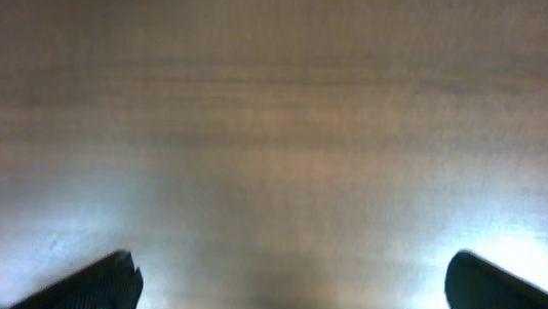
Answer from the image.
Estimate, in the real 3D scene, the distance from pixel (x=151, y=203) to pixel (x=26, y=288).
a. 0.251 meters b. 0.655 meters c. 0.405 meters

a.

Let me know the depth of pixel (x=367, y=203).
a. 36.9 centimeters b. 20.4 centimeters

a.

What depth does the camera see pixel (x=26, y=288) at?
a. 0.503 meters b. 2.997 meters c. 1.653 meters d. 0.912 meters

a.

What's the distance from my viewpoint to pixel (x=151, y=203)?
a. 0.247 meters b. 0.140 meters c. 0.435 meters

c.

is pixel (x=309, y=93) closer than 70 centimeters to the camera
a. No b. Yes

b.

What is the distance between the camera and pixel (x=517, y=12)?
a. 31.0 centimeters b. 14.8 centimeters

a.

